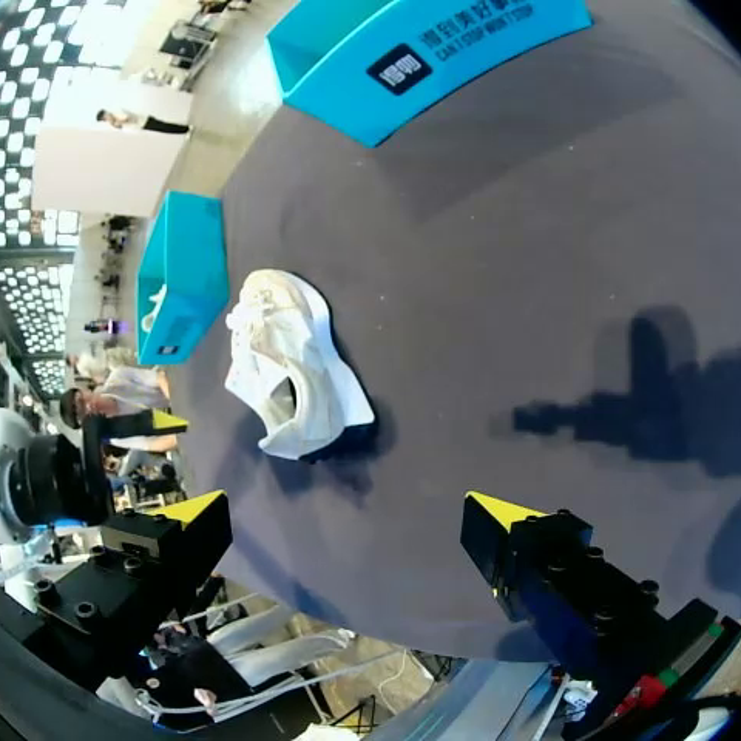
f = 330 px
- What depth direction, closer to the camera or farther from it, takes the white shoe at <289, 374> to the teal box at <182, 261>?
A. closer B. farther
- B. farther
- If the gripper fingers can only open to 0.07 m, is the white shoe too wide to fit between them?
A. No B. Yes
- B. Yes
- Which vertical direction in the image is the teal box at <182, 261> from the white shoe? Pick up or down.
A. down B. up
- B. up
- pick left or right: which way must the teal box at <182, 261> move to be horizontally centred in the image?
A. right B. left
- A. right
